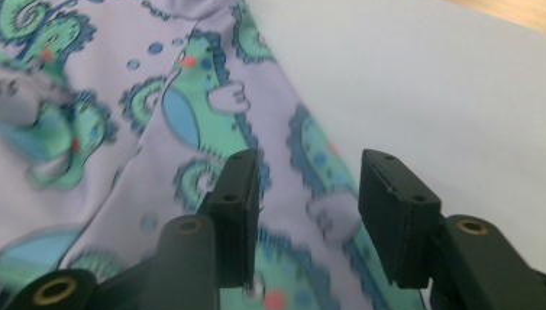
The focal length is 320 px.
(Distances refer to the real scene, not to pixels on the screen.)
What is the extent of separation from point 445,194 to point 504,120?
6.1 cm

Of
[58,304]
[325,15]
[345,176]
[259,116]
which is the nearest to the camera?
[58,304]

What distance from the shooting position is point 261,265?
0.404ft

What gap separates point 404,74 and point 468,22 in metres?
0.072

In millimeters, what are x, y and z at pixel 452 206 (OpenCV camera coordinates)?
(81, 23, 140)

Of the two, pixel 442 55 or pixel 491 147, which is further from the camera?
pixel 442 55

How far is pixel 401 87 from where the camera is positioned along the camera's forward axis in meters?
0.178

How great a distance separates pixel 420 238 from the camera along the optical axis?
71mm

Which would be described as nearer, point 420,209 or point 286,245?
point 420,209

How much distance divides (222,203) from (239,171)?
0.018 m

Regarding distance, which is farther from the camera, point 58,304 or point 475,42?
point 475,42

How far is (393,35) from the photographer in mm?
201

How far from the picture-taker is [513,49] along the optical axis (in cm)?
19.1

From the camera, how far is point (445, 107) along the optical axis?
0.555ft

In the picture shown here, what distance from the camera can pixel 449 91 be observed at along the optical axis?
175 millimetres

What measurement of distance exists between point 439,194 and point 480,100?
68 mm

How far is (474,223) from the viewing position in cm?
6.7

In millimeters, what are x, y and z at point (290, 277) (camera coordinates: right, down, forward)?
(6, 44, 113)

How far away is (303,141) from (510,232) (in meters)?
0.101

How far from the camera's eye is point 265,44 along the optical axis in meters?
0.197

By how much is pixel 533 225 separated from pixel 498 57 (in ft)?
0.356

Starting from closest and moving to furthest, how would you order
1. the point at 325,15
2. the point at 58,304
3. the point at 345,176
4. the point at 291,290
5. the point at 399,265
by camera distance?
the point at 58,304 < the point at 399,265 < the point at 291,290 < the point at 345,176 < the point at 325,15

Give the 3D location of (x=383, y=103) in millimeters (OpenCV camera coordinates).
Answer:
(61, -28, 172)
